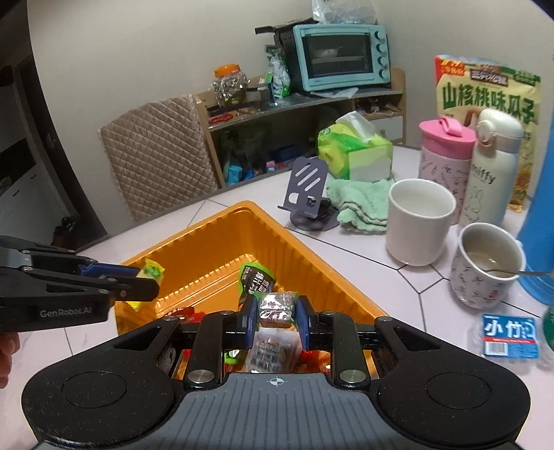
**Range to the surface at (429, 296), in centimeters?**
25.8

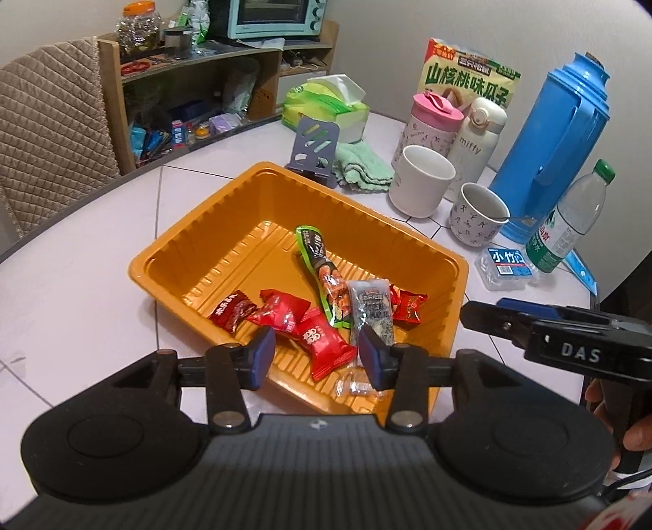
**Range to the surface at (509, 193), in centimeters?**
43.6

